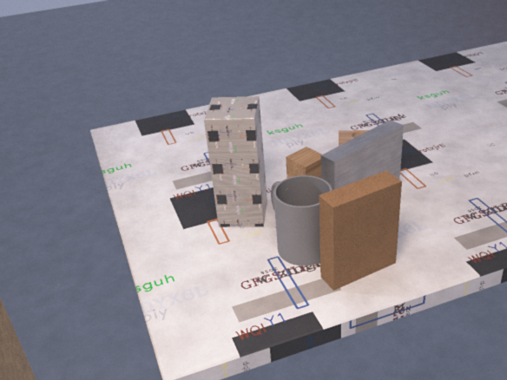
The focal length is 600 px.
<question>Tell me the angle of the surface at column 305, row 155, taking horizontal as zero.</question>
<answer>0 deg.</answer>
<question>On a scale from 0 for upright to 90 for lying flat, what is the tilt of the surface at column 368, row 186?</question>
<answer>90 deg.</answer>
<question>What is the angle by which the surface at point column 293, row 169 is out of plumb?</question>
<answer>0 deg.</answer>
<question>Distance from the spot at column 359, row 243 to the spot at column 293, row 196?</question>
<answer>13.4 centimeters.</answer>
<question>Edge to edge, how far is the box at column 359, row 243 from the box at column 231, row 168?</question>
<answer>14.2 centimeters.</answer>
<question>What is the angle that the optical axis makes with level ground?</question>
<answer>33 deg.</answer>
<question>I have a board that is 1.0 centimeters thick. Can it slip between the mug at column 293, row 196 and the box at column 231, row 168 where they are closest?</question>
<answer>Yes.</answer>
